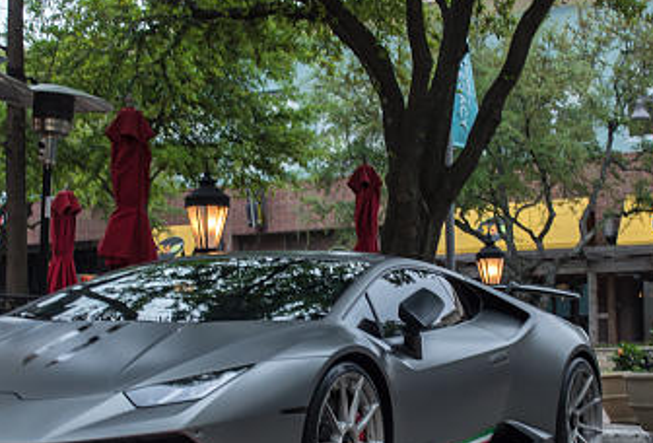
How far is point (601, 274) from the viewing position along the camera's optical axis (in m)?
34.9

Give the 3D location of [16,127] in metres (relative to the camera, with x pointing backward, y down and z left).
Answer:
(-12.87, -0.93, 3.07)

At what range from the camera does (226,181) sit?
25142 mm

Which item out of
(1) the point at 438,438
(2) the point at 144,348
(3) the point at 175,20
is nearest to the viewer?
(2) the point at 144,348

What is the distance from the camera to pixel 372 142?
29024 mm

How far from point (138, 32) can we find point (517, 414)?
33.1 feet

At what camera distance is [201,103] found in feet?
76.6

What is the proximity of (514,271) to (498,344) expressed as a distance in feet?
74.6

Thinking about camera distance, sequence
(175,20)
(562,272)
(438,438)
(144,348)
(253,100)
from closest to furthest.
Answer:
(144,348) → (438,438) → (175,20) → (253,100) → (562,272)

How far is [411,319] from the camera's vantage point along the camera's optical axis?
246 inches

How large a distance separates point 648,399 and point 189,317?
8.19 meters

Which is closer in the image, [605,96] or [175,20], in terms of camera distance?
[175,20]

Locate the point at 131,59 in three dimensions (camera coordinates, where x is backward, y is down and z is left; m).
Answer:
(-16.49, -2.07, 2.48)

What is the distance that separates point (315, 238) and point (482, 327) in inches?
1291

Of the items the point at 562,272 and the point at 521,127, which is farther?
the point at 562,272

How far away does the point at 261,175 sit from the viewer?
1013 inches

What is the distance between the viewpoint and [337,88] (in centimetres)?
2919

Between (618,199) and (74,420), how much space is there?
89.8 feet

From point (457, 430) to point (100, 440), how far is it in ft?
7.45

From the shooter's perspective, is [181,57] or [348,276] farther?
[181,57]

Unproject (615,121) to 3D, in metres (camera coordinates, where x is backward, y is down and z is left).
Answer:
(-27.97, -2.20, -6.35)

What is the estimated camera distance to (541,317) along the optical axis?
7.74 meters

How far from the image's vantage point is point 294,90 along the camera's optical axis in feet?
85.7
